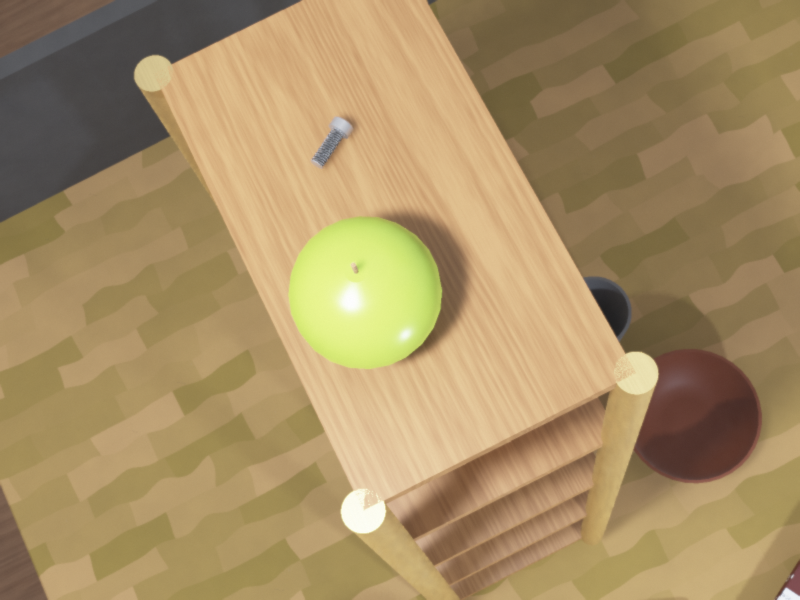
So how far is the bolt at x=332, y=140 from the bowl at x=699, y=418?
Answer: ~72.3 cm
Is the bowl at x=699, y=418 at less than 70 cm from the camera?
Answer: no
Tell me whether point x=469, y=216 is closer to the camera than point x=689, y=449.
Answer: yes
Say whether point x=334, y=24 sits closer to the lens than point x=385, y=355 does.
Answer: no
How far back from the lens is the bolt at x=332, y=140?
Answer: ~72.8 cm
Tell me which of point x=581, y=465 and point x=750, y=414 sits nearer to the lens.
Answer: point x=581, y=465
